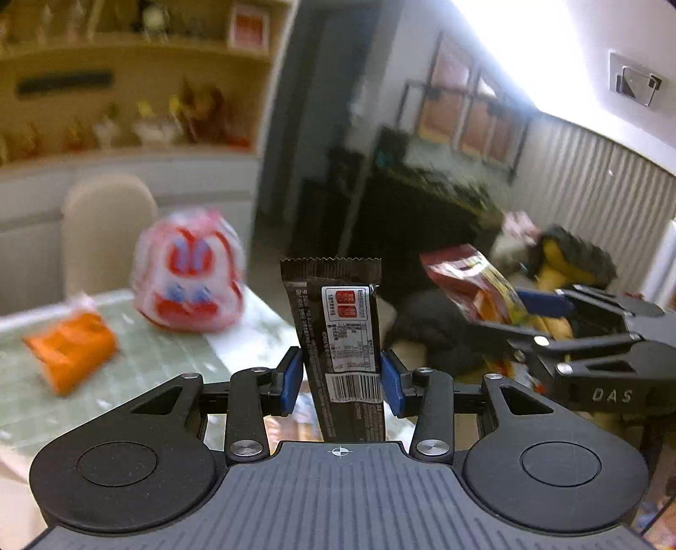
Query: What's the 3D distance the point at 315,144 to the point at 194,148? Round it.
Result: ~180 cm
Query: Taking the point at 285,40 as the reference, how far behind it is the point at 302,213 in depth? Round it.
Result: ~135 cm
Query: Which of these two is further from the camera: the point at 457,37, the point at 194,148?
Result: The point at 457,37
